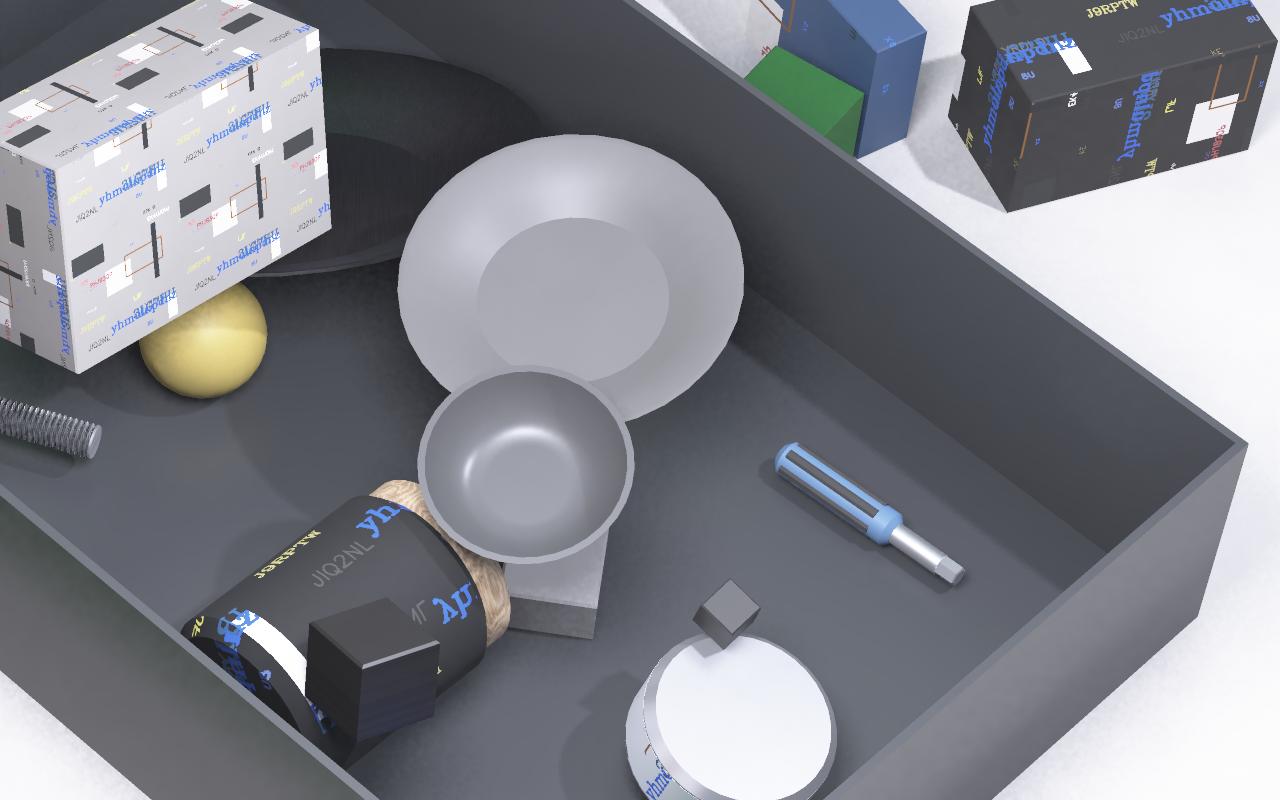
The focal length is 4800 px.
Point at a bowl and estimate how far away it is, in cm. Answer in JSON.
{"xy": [525, 464], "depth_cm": 201.3}
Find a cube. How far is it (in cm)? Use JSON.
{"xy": [726, 613], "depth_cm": 199.8}
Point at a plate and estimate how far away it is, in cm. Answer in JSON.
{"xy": [574, 270], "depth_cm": 208.4}
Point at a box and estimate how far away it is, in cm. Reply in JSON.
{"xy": [851, 54], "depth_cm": 223.9}
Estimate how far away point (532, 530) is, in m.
2.00
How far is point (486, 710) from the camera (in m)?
2.04
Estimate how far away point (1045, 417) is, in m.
2.11
